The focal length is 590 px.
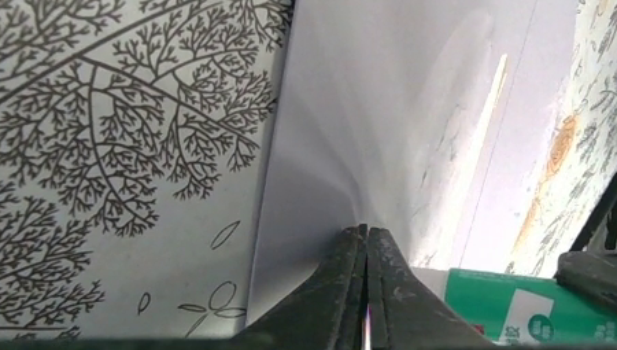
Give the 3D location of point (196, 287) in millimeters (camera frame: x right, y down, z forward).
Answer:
(-21, 22, 119)

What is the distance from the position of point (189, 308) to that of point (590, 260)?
0.352 feet

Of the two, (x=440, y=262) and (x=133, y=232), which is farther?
(x=440, y=262)

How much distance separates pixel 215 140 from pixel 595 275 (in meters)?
0.104

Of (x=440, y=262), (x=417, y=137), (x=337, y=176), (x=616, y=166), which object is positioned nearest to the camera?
(x=337, y=176)

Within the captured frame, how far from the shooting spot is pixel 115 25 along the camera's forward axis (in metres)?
0.086

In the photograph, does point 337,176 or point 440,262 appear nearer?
point 337,176

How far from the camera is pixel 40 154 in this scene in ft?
0.281

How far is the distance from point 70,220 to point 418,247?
4.66 inches

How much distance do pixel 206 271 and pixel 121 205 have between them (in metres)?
0.027

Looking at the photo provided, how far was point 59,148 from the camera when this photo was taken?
87mm

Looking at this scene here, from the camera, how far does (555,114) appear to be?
0.781 ft

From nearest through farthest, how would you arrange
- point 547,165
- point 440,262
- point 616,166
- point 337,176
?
1. point 337,176
2. point 440,262
3. point 547,165
4. point 616,166

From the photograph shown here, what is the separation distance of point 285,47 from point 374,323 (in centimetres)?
5.3

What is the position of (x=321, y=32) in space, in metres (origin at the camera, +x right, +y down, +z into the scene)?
(0.003, -0.028, 0.116)

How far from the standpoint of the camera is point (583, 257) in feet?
0.517

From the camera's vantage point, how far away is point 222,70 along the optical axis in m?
0.103

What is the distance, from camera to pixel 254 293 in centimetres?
13.2

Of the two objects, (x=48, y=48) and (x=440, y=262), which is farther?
(x=440, y=262)

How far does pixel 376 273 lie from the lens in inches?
4.25

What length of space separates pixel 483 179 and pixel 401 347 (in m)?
0.142

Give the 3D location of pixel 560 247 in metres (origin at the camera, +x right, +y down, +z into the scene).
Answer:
(0.146, 0.042, 0.328)

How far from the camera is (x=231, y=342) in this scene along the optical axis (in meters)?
0.035
